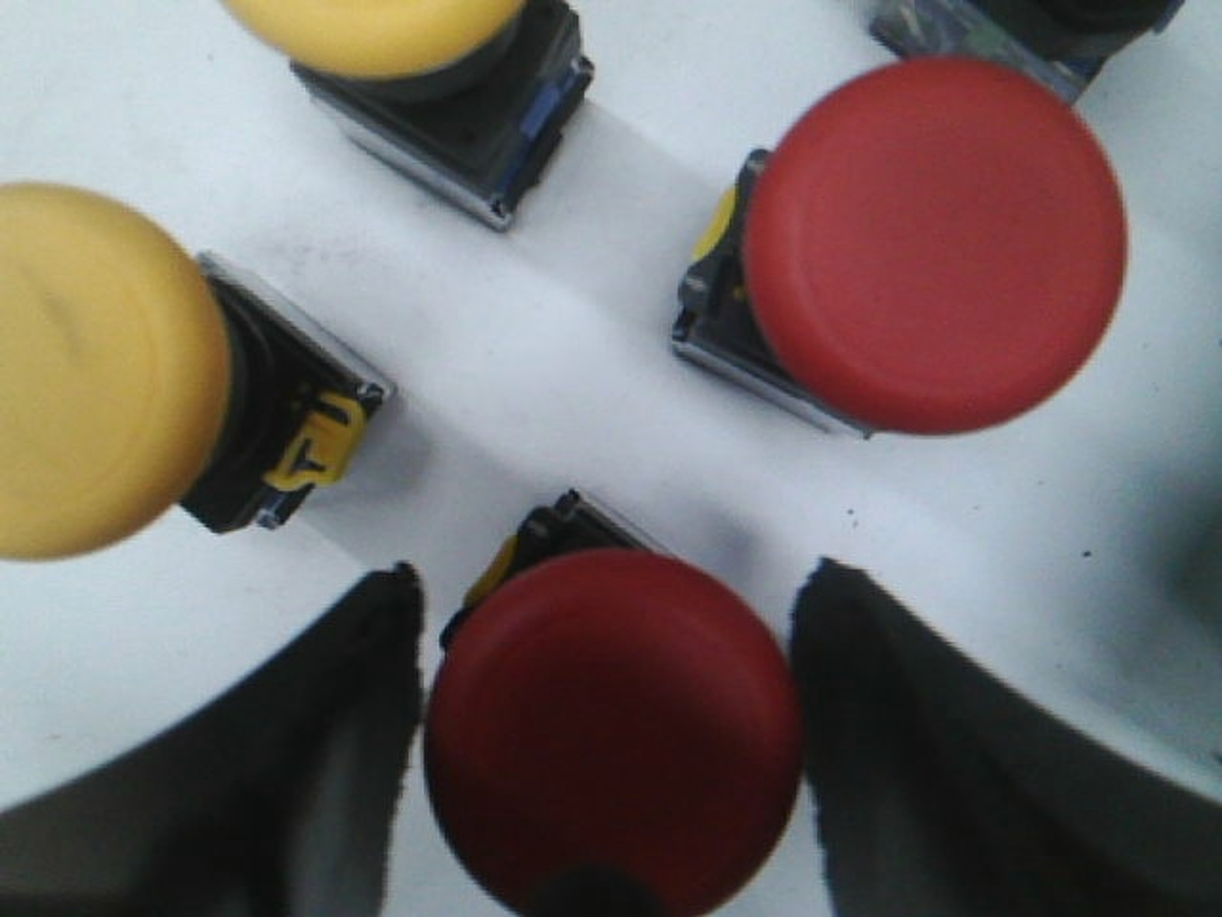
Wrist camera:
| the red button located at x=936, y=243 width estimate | 4 cm |
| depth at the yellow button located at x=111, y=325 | 9 cm |
